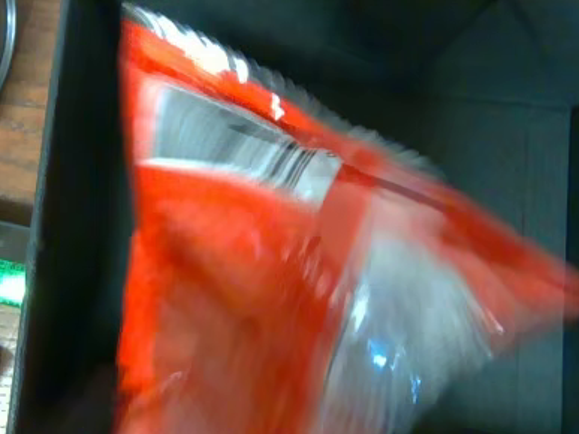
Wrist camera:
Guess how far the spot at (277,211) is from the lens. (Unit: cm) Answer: About 9.5 cm
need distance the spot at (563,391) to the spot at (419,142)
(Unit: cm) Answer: About 11.5 cm
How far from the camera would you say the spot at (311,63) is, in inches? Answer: About 7.4 in
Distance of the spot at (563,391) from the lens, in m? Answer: About 0.207 m
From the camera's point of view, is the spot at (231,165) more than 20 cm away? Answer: Nope
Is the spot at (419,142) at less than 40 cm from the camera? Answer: Yep
